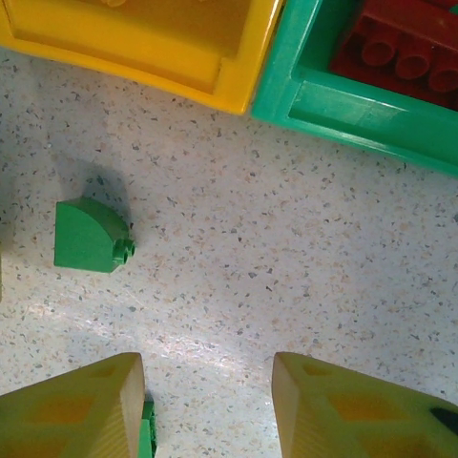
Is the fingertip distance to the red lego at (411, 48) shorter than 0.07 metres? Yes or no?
No.
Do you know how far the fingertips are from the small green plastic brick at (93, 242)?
10.3 centimetres.
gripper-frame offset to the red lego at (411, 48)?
Right: 8.5 centimetres, then up: 7.3 centimetres, then forward: 10.3 centimetres.
